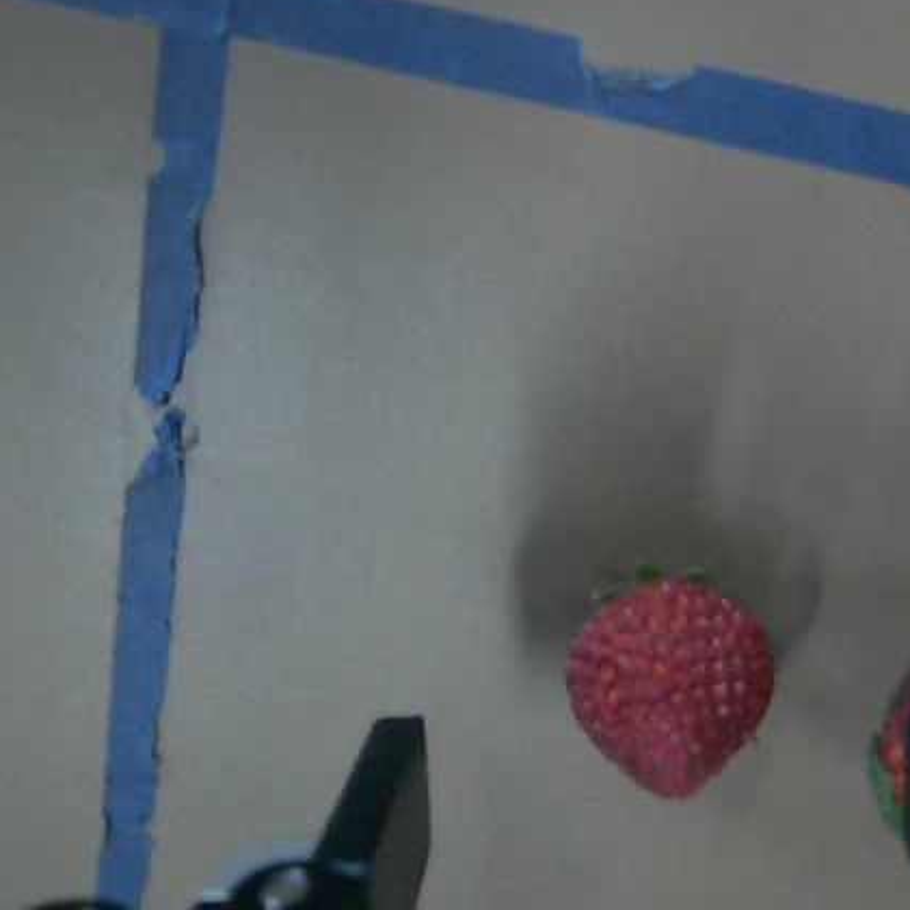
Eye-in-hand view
(1) How wide does the strawberry at pixel (673, 671) measure? Round it.
Solution: Somewhere near 3 centimeters.
(2) In this picture, how far from the camera is the strawberry at pixel (673, 671)? Round it.
Solution: Roughly 14 centimeters.
